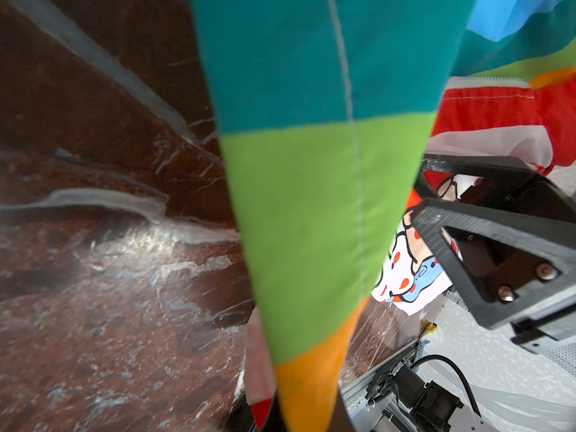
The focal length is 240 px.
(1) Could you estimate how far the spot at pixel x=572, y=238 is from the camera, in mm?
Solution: approx. 104 millimetres
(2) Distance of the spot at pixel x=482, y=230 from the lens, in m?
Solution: approx. 0.115 metres
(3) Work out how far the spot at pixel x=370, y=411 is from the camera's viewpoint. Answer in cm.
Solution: approx. 59.4 centimetres
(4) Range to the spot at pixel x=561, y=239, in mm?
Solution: approx. 103 millimetres
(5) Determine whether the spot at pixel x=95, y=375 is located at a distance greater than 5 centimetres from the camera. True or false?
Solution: true
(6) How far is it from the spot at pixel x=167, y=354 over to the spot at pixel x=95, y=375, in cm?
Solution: approx. 2.9 centimetres
